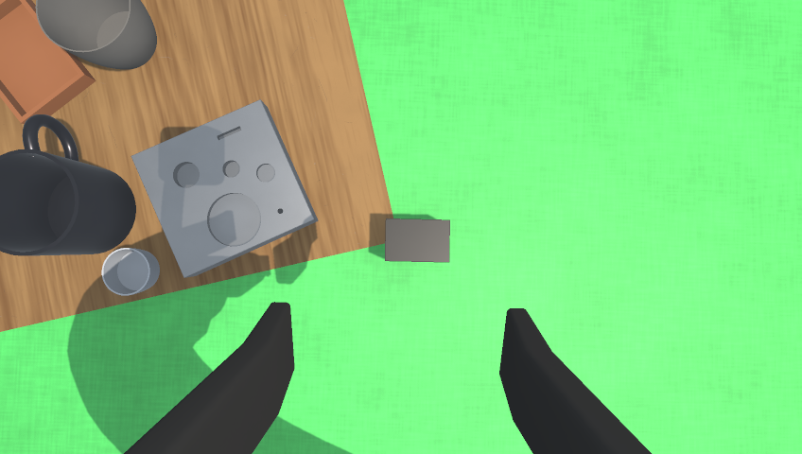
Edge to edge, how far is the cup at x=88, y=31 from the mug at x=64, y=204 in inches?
2 inches
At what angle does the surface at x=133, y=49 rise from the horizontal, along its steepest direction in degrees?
84 degrees
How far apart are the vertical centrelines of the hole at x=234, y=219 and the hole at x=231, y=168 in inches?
2 inches
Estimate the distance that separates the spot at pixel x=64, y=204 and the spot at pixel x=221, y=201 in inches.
6 inches
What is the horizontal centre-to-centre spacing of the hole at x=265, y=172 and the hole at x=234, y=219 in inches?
2 inches
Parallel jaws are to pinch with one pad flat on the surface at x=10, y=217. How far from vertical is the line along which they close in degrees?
90 degrees
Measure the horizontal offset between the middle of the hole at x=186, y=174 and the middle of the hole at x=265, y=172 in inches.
3 inches
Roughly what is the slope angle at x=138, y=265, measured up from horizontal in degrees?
0 degrees
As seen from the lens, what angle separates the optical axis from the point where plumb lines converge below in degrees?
3 degrees
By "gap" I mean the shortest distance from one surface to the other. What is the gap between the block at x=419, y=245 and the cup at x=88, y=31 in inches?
10 inches
